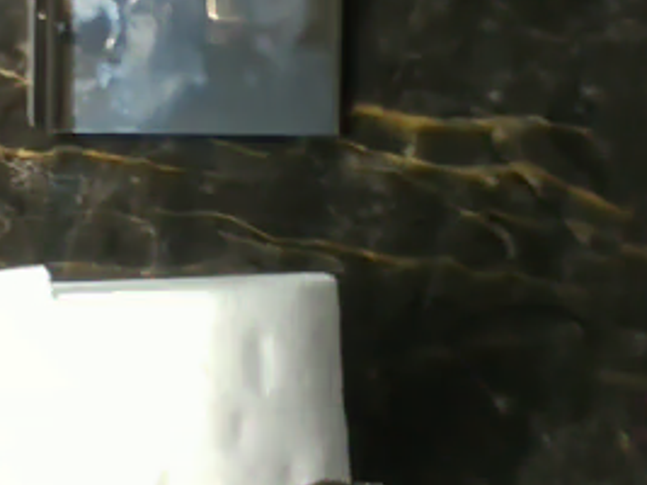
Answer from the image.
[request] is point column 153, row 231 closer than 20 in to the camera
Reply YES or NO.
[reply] YES
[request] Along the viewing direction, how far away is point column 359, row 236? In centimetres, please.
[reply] Estimated at 36.3 cm.
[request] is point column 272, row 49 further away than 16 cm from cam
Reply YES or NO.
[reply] YES
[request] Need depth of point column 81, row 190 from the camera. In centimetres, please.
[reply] It's 35.2 cm away.
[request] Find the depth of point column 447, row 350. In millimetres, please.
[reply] Somewhere near 366 mm.
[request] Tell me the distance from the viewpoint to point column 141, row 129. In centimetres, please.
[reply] Looks like 35.1 cm.
